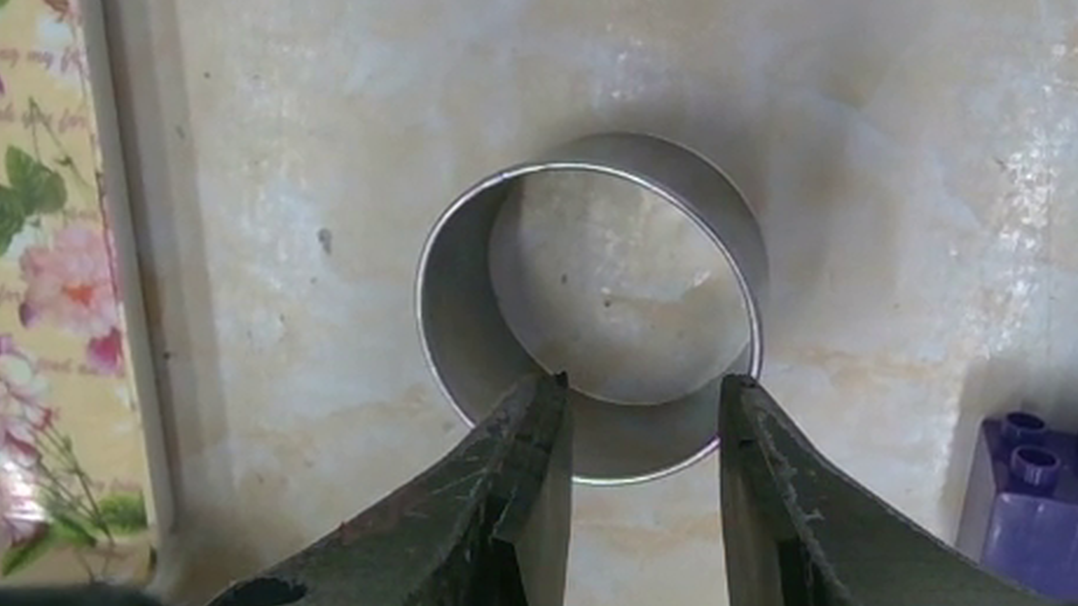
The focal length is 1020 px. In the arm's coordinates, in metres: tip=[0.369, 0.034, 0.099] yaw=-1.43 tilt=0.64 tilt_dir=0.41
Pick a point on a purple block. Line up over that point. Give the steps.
Purple block: pixel (1062, 518)
Where the gripper would land: (718, 257)
Gap right in the picture ≈ 0.072 m
Gap up in the picture ≈ -0.041 m
Picture right, in the arm's axes = (cos(yaw), sin(yaw)) = (cos(-1.43), sin(-1.43)) = (0.140, -0.990)
Picture up, in the arm's axes = (-sin(yaw), cos(yaw)) = (0.990, 0.140)
Move = gap right × picture right + gap up × picture up = 0.072 × (0.140, -0.990) + (-0.041) × (0.990, 0.140) = (-0.031, -0.077) m
New position = tip + move = (0.369, 0.034) + (-0.031, -0.077) = (0.338, -0.043) m
Distance to move = √((-0.031)² + (-0.077)²) = 0.083 m
Lined up before the move (within 0.02 m)? 0.083 ≥ 0.02, so no
